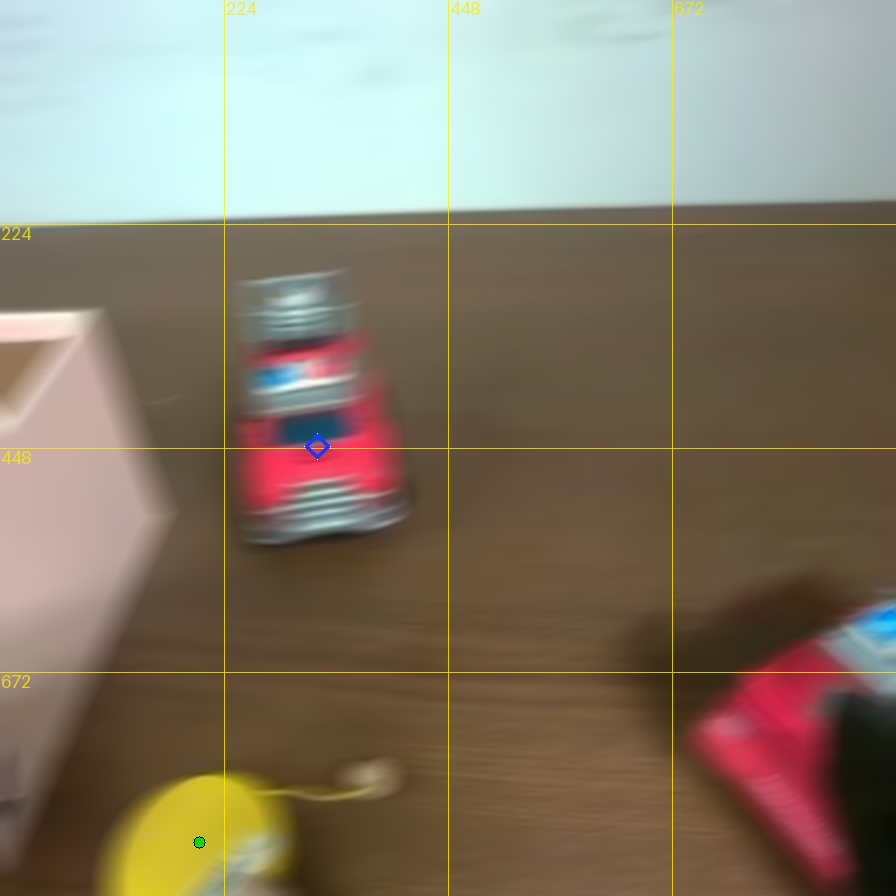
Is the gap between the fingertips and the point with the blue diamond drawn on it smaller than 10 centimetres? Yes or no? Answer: no
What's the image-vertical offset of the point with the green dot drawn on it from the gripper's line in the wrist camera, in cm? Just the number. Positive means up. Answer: -13.1
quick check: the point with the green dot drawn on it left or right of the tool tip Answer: left
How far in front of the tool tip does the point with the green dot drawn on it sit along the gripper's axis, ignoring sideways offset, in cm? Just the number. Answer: 9.2
